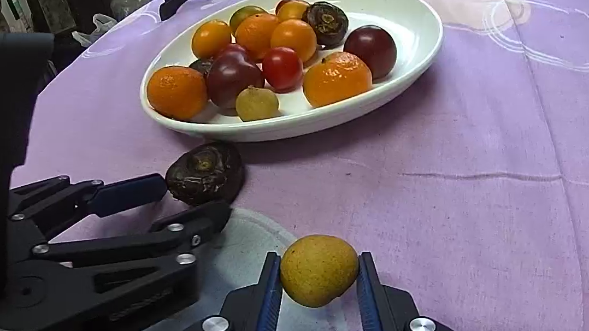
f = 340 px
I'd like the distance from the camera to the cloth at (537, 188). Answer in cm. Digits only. 16.0
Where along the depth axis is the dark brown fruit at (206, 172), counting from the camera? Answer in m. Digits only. 0.183
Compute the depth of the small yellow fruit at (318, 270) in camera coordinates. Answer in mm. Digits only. 106
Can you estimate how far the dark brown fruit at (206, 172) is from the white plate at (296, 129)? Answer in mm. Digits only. 56
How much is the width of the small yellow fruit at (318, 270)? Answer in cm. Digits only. 2.7
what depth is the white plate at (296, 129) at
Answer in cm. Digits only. 18.5
